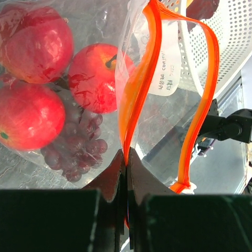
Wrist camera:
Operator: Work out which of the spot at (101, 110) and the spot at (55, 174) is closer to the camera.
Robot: The spot at (101, 110)
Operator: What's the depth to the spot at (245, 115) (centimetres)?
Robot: About 47.4 centimeters
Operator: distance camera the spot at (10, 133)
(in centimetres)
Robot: About 21.5 centimeters
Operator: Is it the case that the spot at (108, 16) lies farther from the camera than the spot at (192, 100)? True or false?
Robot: False
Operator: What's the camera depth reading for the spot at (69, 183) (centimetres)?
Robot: About 34.0 centimeters
